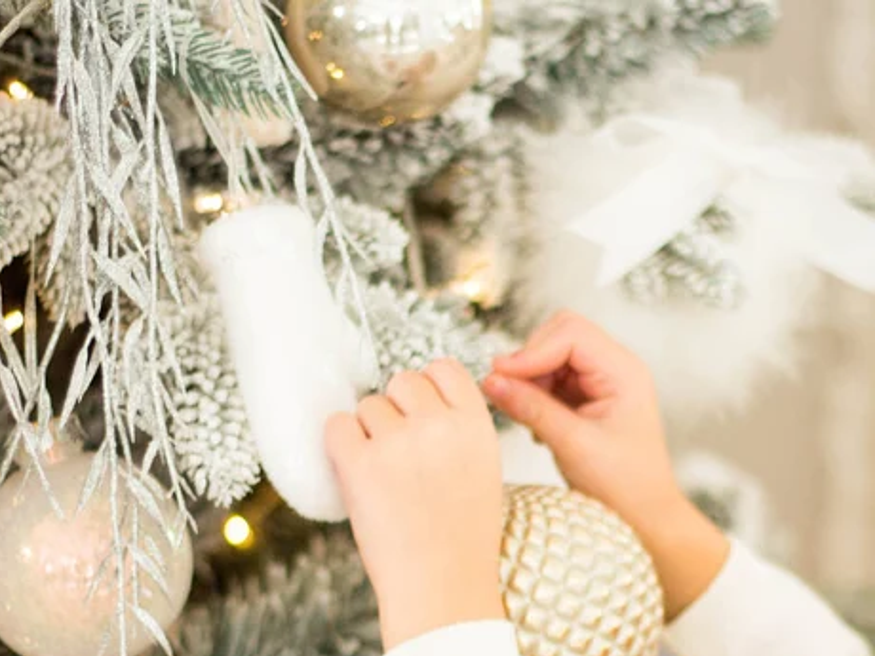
**Question:** Which one is more in the foreground, the spot at pixel (x=723, y=571) or the spot at pixel (x=198, y=301)? Answer in a sentence.
**Answer:** The spot at pixel (x=198, y=301) is nearer.

**Question:** For this image, determine the depth of the white fur ornament at (x=672, y=324). Round it. Tell me briefly.
**Answer:** Roughly 80 cm.

**Question:** What's the camera's distance to the spot at pixel (x=811, y=175)? Round it. Tell me briefly.
**Answer:** About 78 cm from the camera.

**Question:** How far does the camera sit from the spot at pixel (x=849, y=212)? Round it. Answer in a sentence.
**Answer:** That's 78 cm.

**Question:** Estimate the real-world distance between the spot at pixel (x=198, y=301) and the white fur ornament at (x=672, y=324). Round it. Tell me briefly.
**Answer:** Approximately 30 cm.

